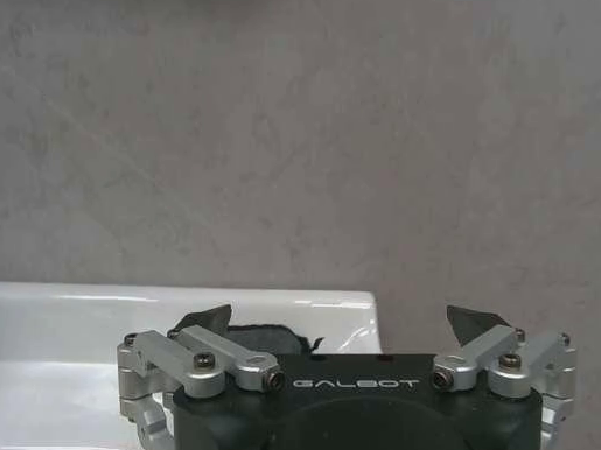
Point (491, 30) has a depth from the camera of 0.37 m.
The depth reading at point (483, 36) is 0.37 m.
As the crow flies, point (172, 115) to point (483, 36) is 0.27 m.
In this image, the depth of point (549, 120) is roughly 0.40 m.
